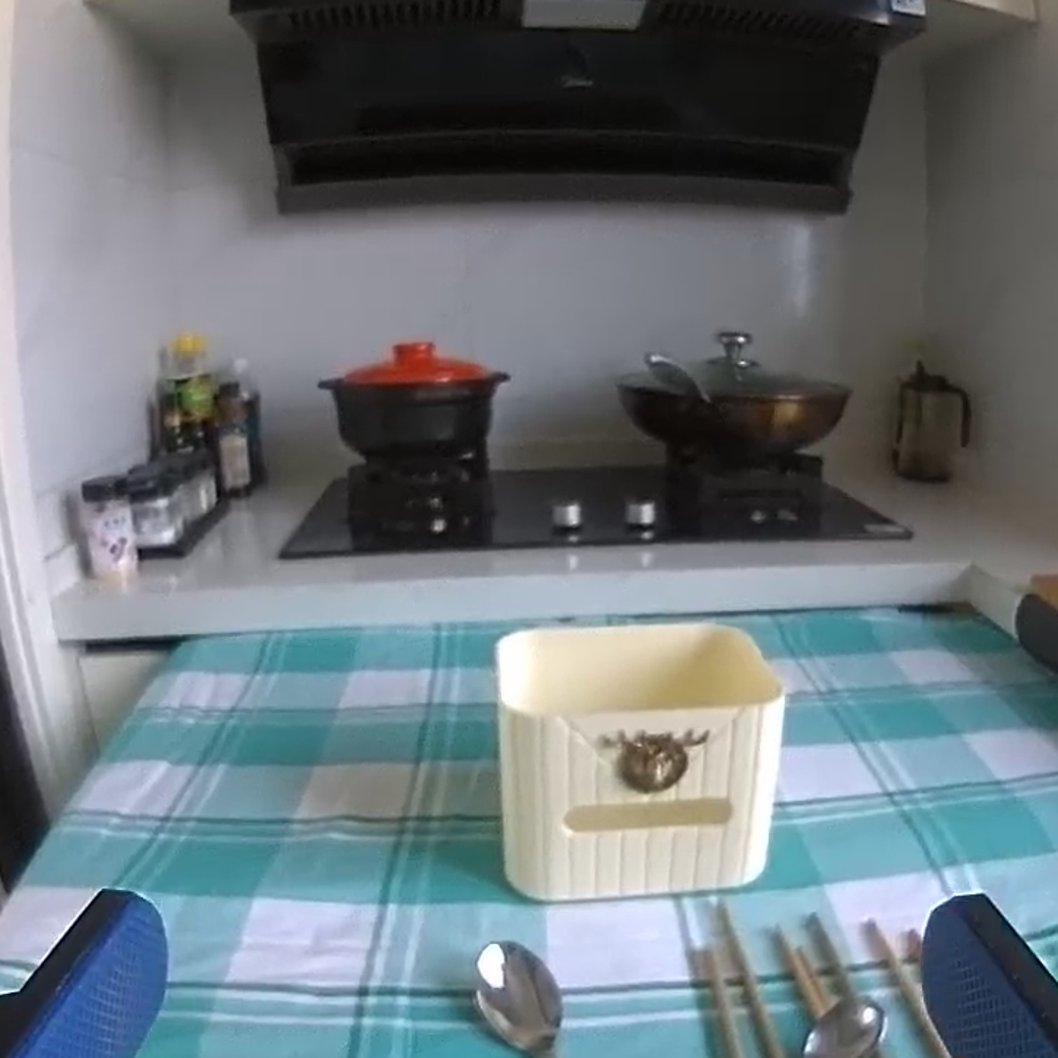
Q1. Keeping the smaller spoon seen at (851, 1030) where it is, which way must the red-lidded pot seen at (420, 404) be moved to reach it, right or left?
A1. Right

Q2. Does the red-lidded pot seen at (420, 404) have a width below 40cm? Write 1 for yes and 0 for no.
A2. 1

Q3. Is the cream utensil box seen at (639, 740) wider than 30cm across? Write 1 for yes and 0 for no.
A3. 0

Q4. I'm trying to figure out the layout here. Is the smaller spoon seen at (851, 1030) on the left or the right of the larger spoon seen at (518, 998) in the photo?
A4. Right

